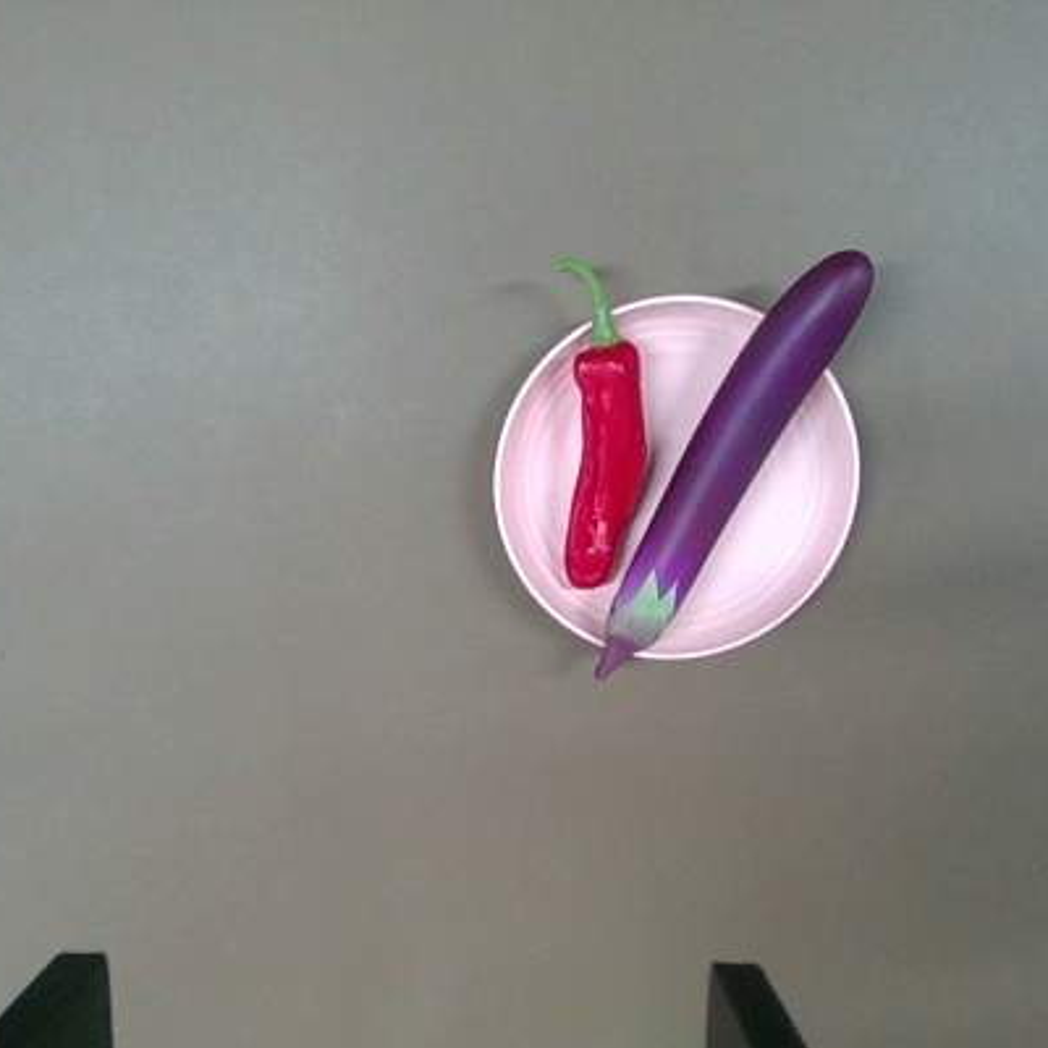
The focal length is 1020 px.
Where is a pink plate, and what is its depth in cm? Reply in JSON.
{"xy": [771, 561], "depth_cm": 58.2}
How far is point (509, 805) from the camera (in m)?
0.64
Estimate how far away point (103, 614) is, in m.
0.62
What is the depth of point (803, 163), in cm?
53.1
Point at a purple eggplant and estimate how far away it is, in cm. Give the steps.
Position in the image: (808, 326)
Endpoints: (594, 668), (849, 253)
Size in pixels = √((849 - 594)² + (668 - 253)²) = 487 px
Actual size ≈ 24.9 cm
Distance = focal length · actual size / size in pixels = 1020 · 24.9 / 487 = 52.2 cm
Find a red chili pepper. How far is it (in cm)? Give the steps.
Position in the image: (609, 368)
Endpoints: (599, 278), (607, 579)
Size in pixels = √((607 - 599)² + (579 - 278)²) = 301 px
Actual size ≈ 16.0 cm
Distance = focal length · actual size / size in pixels = 1020 · 16.0 / 301 = 54.2 cm
